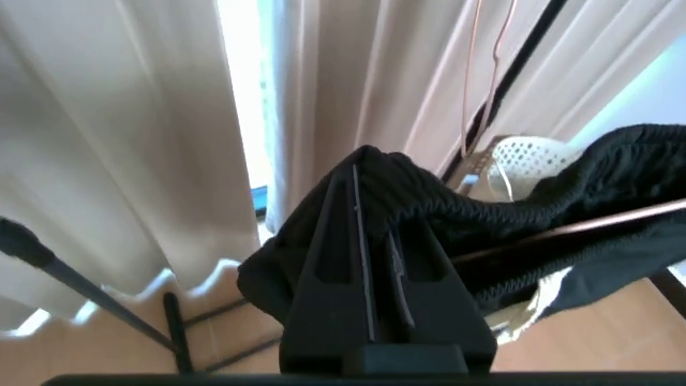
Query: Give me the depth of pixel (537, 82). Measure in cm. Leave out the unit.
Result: 105
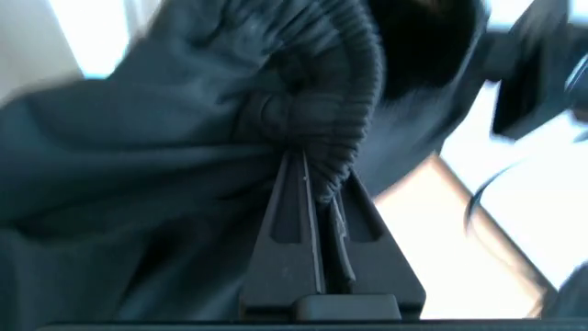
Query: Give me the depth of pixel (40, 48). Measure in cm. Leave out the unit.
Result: 55
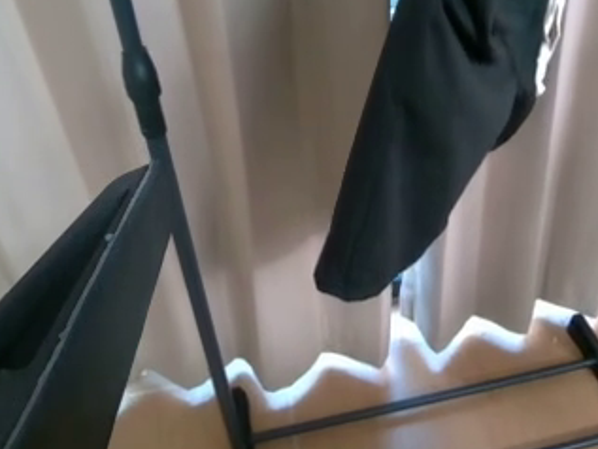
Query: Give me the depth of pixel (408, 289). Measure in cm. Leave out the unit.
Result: 130
